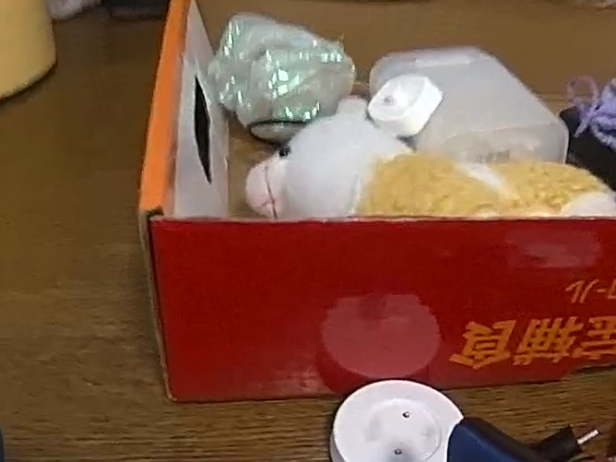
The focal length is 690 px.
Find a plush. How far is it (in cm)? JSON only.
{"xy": [429, 171], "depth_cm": 20.6}
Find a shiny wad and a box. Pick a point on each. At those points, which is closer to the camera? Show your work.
Shiny wad: at (278, 66), depth: about 30.7 cm
Box: at (502, 306), depth: about 18.6 cm
Depths: 18.6 < 30.7
Answer: box
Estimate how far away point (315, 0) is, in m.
0.353
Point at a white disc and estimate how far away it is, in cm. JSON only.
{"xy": [386, 444], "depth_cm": 18.7}
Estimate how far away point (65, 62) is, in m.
0.443
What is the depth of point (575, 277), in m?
0.178
